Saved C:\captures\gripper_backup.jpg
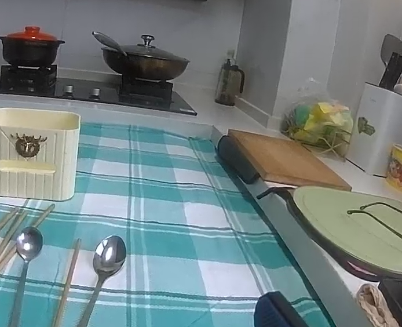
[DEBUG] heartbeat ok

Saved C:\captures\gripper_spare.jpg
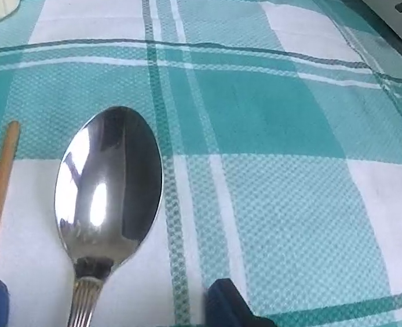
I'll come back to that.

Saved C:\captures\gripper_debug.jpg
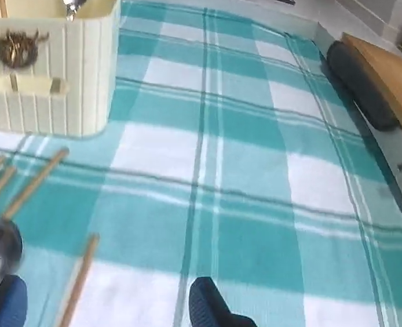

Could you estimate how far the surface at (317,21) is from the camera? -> 70.6 cm
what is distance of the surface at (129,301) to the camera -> 22.4 cm
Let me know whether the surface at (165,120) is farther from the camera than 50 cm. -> No
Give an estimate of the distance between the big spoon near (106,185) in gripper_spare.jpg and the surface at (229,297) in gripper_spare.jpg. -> 5.6 cm
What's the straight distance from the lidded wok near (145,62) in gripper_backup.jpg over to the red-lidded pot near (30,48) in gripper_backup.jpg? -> 40.2 cm
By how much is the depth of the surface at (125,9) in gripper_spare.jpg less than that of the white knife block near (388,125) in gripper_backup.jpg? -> 67.6 cm
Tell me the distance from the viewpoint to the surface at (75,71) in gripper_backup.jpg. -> 144.8 cm
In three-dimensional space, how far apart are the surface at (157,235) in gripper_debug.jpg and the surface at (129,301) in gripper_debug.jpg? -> 6.3 cm
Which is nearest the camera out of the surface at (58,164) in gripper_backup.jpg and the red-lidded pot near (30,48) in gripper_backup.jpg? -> The surface at (58,164) in gripper_backup.jpg
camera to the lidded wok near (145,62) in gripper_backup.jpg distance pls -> 113.2 cm
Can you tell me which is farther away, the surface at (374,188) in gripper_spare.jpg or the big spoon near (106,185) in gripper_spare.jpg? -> The surface at (374,188) in gripper_spare.jpg
